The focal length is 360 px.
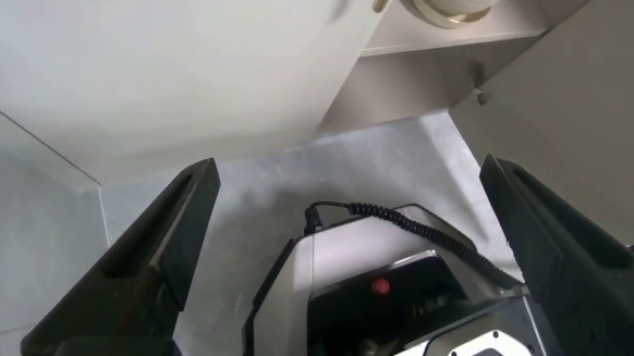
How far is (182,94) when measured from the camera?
36.7 centimetres

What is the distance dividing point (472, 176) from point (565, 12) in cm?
47.7

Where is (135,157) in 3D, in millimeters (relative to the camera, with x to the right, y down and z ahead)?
(-242, -27, 477)

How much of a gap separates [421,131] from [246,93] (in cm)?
63.7

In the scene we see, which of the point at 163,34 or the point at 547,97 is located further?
the point at 547,97

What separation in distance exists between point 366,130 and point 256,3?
641 millimetres

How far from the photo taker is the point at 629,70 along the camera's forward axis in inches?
19.29

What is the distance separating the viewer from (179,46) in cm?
29.5

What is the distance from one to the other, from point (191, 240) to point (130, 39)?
0.202 m

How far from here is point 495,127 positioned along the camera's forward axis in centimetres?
73.2

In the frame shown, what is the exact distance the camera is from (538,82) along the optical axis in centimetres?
61.4

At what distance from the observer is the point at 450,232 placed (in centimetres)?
62.9

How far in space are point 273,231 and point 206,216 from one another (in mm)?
607

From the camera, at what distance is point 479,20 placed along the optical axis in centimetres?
53.4

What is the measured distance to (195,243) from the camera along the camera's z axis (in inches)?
6.00

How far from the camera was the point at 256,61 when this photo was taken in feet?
1.160

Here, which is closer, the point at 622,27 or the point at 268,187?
the point at 622,27

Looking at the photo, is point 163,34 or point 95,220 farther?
point 95,220

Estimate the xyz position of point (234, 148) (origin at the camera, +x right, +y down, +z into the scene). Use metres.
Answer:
(-0.132, -0.047, 0.570)

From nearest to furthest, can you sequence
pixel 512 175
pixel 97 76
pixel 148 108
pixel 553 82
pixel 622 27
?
pixel 512 175
pixel 97 76
pixel 148 108
pixel 622 27
pixel 553 82

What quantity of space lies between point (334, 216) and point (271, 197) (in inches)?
8.27

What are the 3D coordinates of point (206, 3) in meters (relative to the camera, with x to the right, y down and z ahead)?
(-0.081, -0.127, 0.260)

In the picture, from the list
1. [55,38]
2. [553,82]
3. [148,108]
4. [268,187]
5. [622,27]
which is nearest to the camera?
[55,38]
